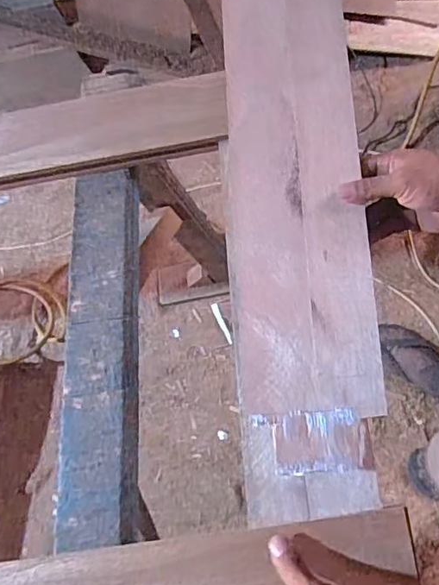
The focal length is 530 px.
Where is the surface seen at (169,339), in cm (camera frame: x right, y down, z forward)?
(-11.8, 11.3, 150.5)

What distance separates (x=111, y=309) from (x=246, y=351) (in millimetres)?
244

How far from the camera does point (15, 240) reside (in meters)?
1.706

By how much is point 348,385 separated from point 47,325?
1.242 meters

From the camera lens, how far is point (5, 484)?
1.504m

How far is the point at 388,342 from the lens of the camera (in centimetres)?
131.6

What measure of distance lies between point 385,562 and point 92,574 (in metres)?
0.290

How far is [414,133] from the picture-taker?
1425 millimetres

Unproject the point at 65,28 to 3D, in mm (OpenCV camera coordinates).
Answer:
(-412, -744, 1462)

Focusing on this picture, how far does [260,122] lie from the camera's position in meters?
0.551

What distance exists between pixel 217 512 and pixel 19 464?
54.6cm

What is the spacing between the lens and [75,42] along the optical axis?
4.893 feet

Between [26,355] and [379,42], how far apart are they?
1.382m

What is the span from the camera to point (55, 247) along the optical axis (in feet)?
5.479

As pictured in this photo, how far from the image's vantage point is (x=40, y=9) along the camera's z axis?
1.426 m

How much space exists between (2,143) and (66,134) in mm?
93

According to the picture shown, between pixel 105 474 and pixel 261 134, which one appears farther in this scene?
pixel 105 474

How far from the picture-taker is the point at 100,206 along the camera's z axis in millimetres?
772

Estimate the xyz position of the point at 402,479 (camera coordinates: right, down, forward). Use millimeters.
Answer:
(451, 437, 1268)
